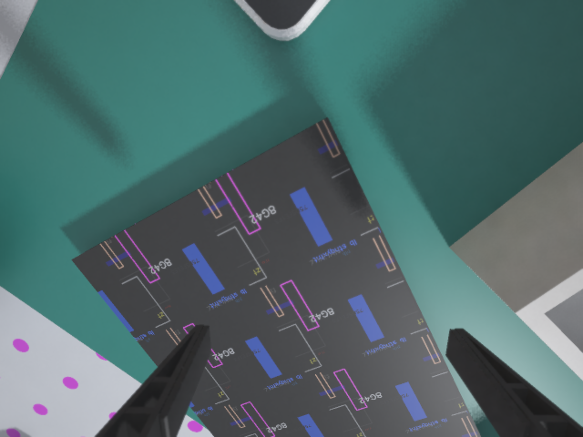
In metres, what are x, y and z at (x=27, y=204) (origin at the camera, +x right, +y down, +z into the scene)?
(-0.124, -0.007, 0.142)

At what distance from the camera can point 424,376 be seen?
145 millimetres

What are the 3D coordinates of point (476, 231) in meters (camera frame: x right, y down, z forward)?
(0.077, 0.005, 0.126)

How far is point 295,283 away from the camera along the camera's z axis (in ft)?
0.44

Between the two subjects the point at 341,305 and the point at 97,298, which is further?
the point at 97,298

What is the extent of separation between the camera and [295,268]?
5.18 inches

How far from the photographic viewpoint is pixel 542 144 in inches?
4.59

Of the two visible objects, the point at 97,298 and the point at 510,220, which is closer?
the point at 510,220

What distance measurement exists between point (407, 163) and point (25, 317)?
21.2 centimetres

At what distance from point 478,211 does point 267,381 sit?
12.8cm

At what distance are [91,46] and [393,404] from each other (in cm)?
20.9

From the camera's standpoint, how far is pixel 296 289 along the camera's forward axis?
13.5 cm

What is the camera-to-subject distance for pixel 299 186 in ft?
0.39

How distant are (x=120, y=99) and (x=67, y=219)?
0.211 feet

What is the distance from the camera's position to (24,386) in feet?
0.60

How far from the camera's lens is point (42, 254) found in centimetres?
15.1
